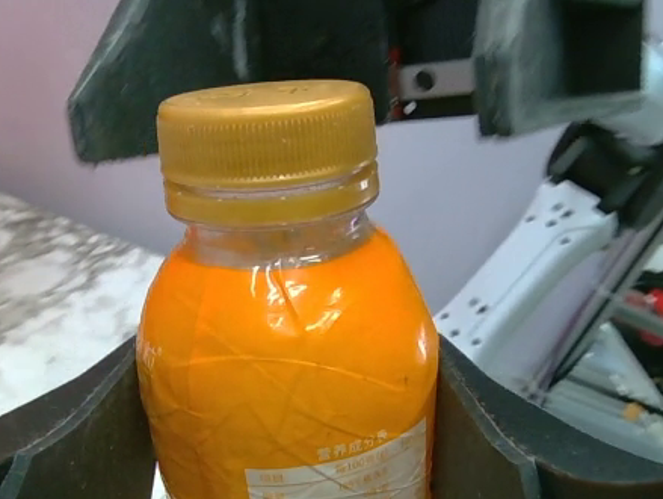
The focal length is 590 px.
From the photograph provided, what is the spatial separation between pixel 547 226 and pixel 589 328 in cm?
32.7

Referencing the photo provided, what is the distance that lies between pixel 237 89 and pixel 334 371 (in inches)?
2.24

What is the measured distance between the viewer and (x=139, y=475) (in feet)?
0.374

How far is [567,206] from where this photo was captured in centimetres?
49.4

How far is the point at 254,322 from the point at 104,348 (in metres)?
0.535

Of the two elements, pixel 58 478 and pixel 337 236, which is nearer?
pixel 58 478

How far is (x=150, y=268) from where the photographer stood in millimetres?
739

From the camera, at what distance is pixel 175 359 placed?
0.102m

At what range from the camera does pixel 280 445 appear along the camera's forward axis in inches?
3.96

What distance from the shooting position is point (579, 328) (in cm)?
76.1

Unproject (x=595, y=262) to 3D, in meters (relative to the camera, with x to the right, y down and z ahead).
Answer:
(0.331, 0.016, 0.743)

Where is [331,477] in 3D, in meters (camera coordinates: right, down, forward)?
(0.000, 0.040, 0.104)

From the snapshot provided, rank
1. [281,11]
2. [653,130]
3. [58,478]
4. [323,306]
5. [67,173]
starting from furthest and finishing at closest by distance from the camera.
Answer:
[67,173]
[653,130]
[281,11]
[323,306]
[58,478]

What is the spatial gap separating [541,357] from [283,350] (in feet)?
2.561

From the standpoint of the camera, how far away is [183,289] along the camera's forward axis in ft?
0.344

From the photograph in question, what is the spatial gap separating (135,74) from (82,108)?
1.8 centimetres

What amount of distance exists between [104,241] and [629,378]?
893mm

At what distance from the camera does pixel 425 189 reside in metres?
0.757

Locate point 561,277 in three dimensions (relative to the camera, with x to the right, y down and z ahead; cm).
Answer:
(18.8, 2.3, 48.6)

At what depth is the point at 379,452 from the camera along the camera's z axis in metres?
0.106

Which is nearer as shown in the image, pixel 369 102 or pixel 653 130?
pixel 369 102

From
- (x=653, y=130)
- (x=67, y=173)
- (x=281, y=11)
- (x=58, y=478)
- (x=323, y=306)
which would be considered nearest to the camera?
(x=58, y=478)
